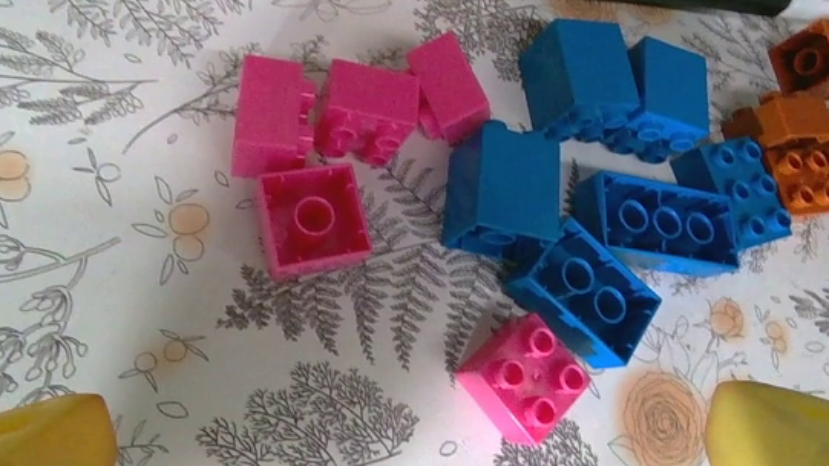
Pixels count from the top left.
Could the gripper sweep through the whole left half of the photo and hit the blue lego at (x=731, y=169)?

No.

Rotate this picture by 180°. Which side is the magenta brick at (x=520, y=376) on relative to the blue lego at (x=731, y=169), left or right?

Right.

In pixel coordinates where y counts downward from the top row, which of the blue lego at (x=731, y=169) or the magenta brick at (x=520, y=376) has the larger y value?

The magenta brick.

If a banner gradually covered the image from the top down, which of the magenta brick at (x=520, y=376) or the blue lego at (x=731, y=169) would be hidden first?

The blue lego.

